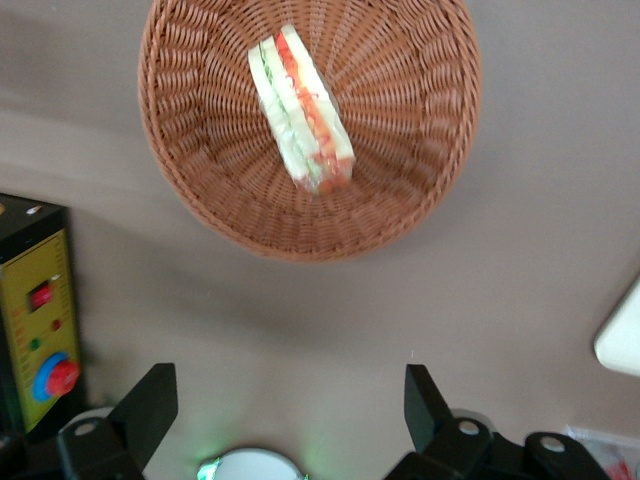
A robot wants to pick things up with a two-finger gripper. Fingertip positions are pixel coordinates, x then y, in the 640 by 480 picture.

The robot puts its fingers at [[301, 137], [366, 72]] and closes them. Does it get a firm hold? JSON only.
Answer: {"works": false, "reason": "finger_hits_object"}

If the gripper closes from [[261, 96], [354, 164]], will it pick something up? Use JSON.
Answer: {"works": false, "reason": "slips"}

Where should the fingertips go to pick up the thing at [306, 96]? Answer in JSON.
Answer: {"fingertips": [[267, 153], [347, 98]]}

